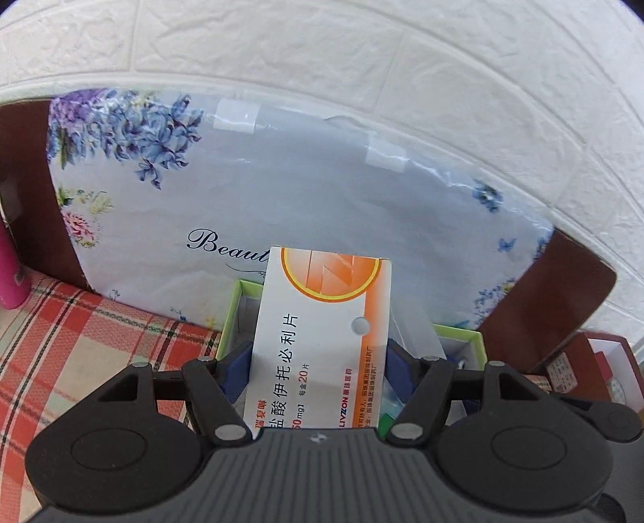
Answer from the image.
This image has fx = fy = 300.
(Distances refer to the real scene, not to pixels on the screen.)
How far is pixel (204, 424) located from pixel (372, 81)? Roughly is fine.
I get 8 inches.
How far is pixel (347, 418) located from pixel (215, 161)? Roughly is fine.
I get 7 inches.
How far is pixel (331, 270) located from pixel (203, 363)? Roughly is fine.
I get 3 inches.
Could you check if pixel (331, 270) is closer to the camera than 3 inches? True or false?
False
Are the camera and pixel (204, 424) more than 1 inch apart? True or false?
True
